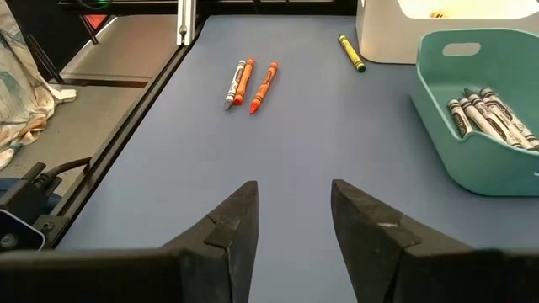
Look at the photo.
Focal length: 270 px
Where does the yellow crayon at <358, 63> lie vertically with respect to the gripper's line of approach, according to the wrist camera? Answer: 3.9 centimetres up.
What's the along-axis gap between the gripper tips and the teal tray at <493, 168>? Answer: 6.4 centimetres.
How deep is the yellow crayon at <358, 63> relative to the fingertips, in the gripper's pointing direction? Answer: 23.9 centimetres.
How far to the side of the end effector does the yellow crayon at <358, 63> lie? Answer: 9.5 centimetres to the right.
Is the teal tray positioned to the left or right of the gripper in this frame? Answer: Right.
